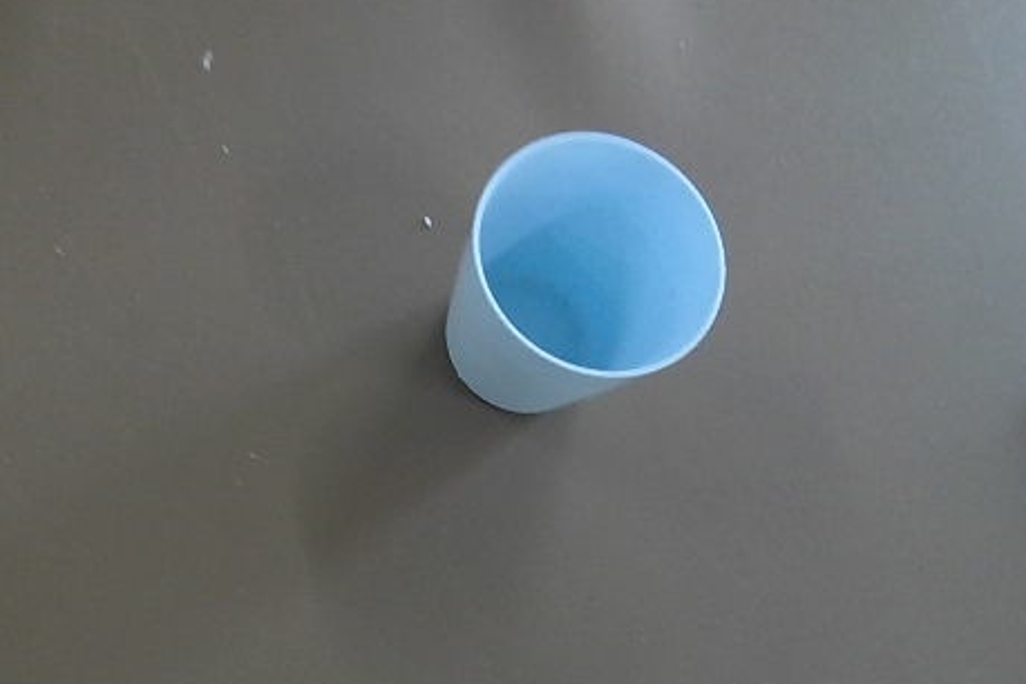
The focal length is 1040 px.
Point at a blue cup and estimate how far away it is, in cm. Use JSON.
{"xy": [593, 260], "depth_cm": 35.8}
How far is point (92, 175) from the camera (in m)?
0.355
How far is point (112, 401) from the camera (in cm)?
33.9
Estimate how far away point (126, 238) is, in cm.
35.2
